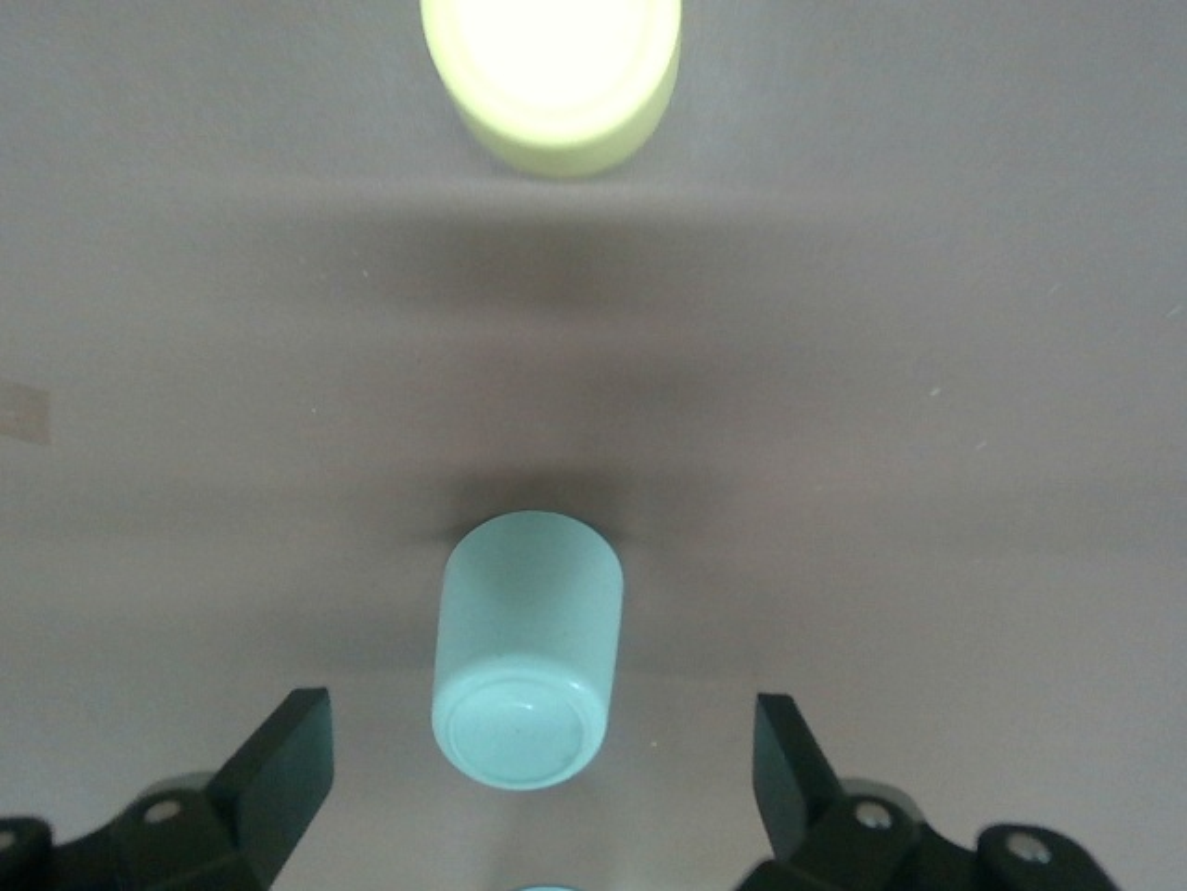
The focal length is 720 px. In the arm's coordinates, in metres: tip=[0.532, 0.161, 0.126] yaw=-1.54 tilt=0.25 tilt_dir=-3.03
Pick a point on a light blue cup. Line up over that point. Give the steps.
Light blue cup: at (533, 580)
Spot straight below the gripper: (560, 480)
Gap right in the picture ≈ -0.010 m
Gap up in the picture ≈ -0.021 m
Picture right, in the arm's axes = (cos(yaw), sin(yaw)) = (cos(-1.54), sin(-1.54)) = (0.031, -1.000)
Picture up, in the arm's axes = (-sin(yaw), cos(yaw)) = (1.000, 0.031)
Move = gap right × picture right + gap up × picture up = -0.010 × (0.031, -1.000) + (-0.021) × (1.000, 0.031) = (-0.021, 0.009) m
Target = tip + move = (0.532, 0.161) + (-0.021, 0.009) = (0.511, 0.170) m
Length of the move = √((-0.021)² + 0.009²) = 0.023 m
Already lined up (within 0.02 m)? 0.023 ≥ 0.02, so no
